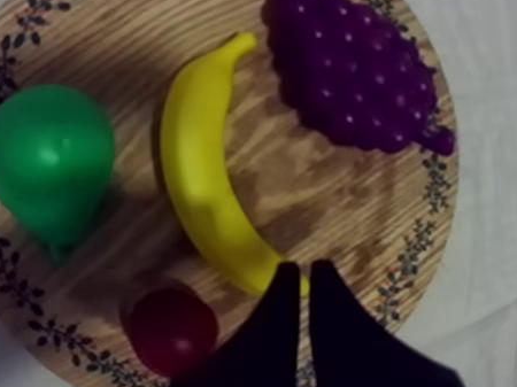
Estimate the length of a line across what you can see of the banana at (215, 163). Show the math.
True span: about 12.9 cm
Endpoints: (202, 55), (230, 282)
Apparent span = sqrt((230 - 202)^2 + (282 - 55)^2) = 229 px
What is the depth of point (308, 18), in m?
0.235
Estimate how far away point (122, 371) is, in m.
0.249
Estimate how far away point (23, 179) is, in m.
0.174
